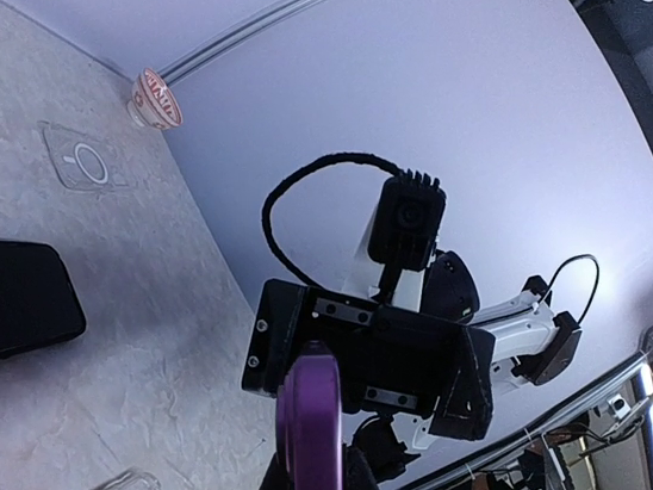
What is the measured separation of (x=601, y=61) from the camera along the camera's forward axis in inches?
29.61

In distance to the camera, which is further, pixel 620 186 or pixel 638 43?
pixel 638 43

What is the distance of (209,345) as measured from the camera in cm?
49.3

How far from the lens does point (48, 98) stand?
0.375 m

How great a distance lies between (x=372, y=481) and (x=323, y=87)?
797mm

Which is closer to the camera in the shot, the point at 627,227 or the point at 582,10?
the point at 627,227

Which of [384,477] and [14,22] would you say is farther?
[384,477]

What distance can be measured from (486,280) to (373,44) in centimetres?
51.8

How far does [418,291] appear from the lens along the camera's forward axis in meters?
0.258

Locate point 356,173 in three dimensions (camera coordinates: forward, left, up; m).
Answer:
(0.786, -0.057, 0.135)

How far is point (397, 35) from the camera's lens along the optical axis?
77.7cm

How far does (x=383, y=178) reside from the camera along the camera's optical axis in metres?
0.785

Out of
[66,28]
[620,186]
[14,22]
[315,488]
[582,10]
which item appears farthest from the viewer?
[582,10]

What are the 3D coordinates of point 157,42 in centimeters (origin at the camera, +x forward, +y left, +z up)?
(67.1, 30.6, 37.5)

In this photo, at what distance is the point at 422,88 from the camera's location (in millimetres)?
778

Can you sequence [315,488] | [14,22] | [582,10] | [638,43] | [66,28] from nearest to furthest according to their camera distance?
[315,488], [14,22], [66,28], [638,43], [582,10]

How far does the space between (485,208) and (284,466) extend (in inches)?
30.59

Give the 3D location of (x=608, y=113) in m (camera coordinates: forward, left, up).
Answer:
(0.756, -0.622, 0.292)

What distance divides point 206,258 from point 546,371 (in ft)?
1.690

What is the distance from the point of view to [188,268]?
550mm

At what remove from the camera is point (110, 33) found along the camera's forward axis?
1.863ft

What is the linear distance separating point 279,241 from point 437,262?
49.6 cm

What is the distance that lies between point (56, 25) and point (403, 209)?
22.90 inches
